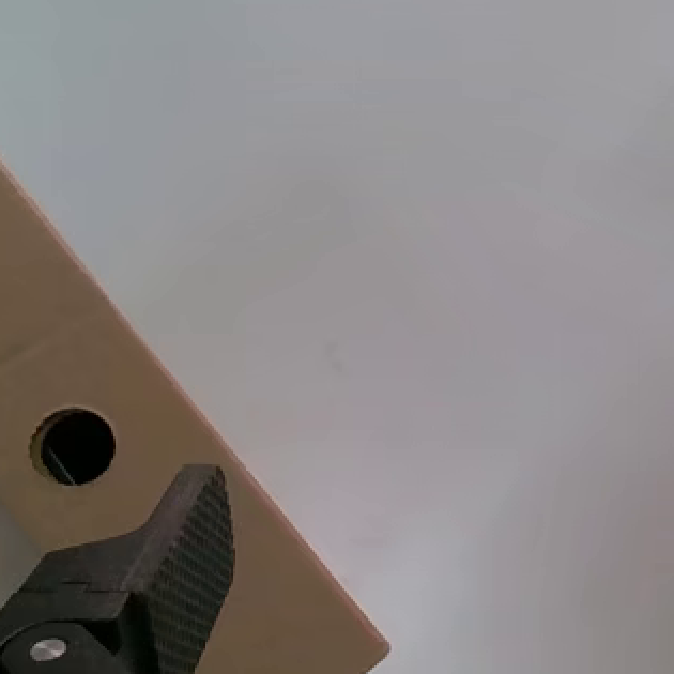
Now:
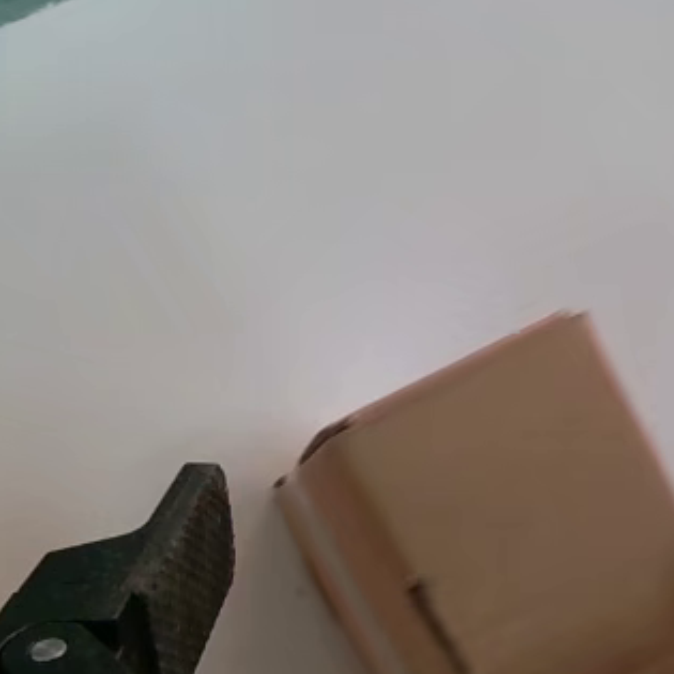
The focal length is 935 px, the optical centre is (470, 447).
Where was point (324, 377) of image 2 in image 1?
hidden
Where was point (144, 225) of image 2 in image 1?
out of view
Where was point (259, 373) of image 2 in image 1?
out of view
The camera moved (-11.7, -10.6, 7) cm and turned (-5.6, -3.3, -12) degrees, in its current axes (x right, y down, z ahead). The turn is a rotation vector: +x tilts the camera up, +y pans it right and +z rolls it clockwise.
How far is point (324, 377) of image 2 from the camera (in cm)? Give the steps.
In image 1: hidden, so can't triangulate
Depth ≈ 39.9 cm
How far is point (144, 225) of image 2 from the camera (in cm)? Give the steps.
In image 1: out of view, so can't triangulate
Depth ≈ 37.7 cm
